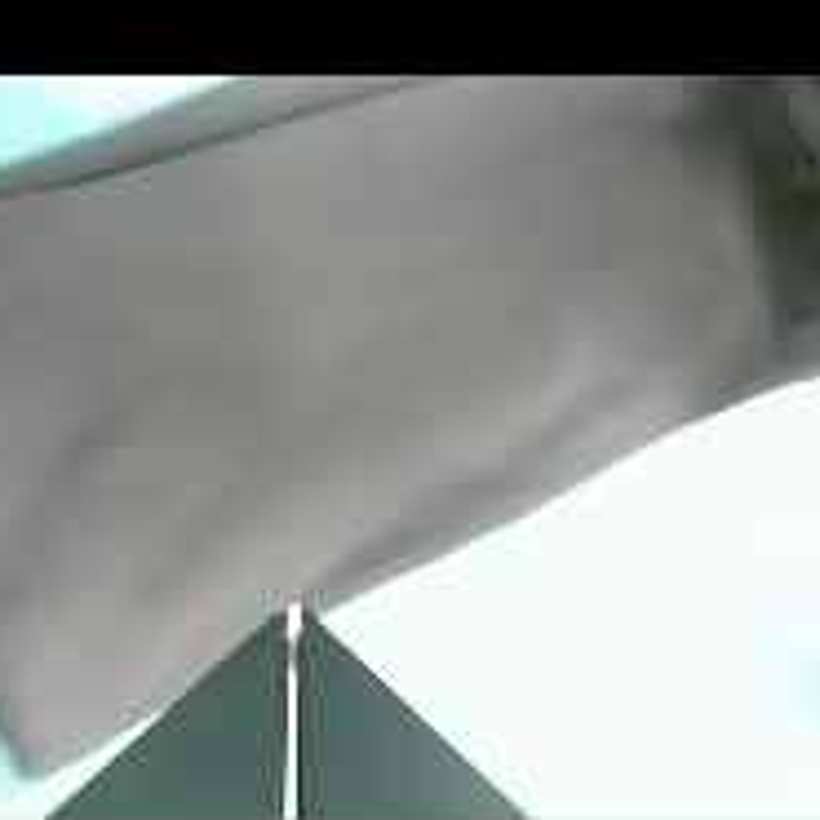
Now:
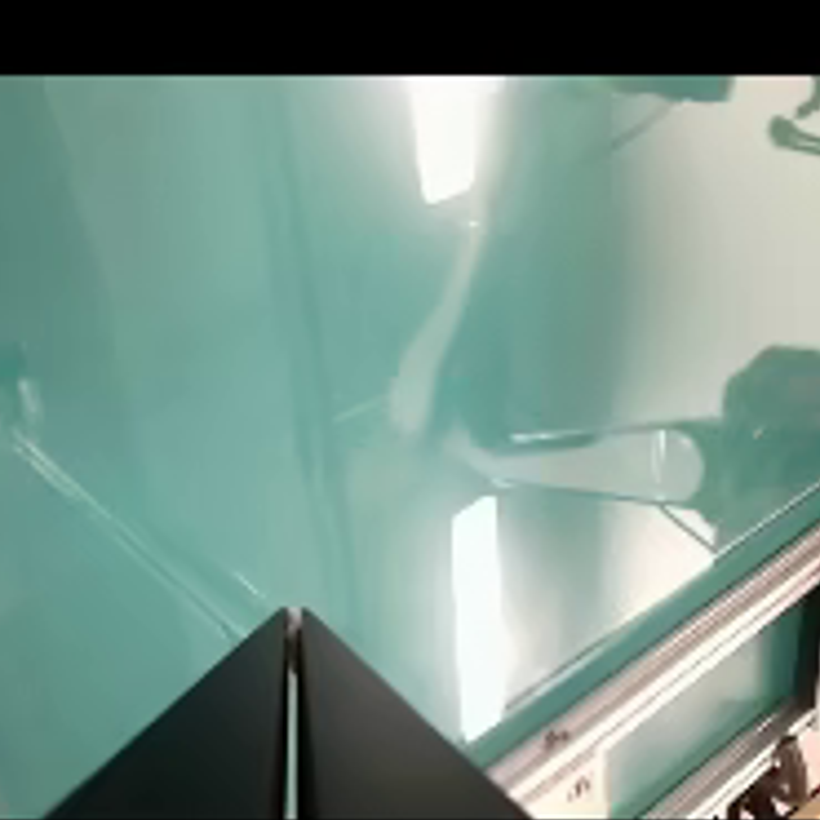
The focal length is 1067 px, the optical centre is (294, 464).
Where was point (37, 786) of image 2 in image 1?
out of view
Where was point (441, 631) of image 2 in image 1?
out of view
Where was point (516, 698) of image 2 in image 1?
out of view
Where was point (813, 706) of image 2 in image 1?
out of view
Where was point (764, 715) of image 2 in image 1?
out of view
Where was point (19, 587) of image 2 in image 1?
out of view
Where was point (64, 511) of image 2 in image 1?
out of view
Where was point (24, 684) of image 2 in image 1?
out of view
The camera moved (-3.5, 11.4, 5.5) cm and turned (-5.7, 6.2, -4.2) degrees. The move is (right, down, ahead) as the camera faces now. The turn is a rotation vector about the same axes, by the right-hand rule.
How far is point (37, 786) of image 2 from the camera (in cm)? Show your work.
Same point in image 1: out of view, so can't triangulate
Estimated depth ≈ 35.3 cm
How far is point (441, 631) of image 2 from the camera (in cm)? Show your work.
Same point in image 1: out of view, so can't triangulate
Estimated depth ≈ 44.7 cm
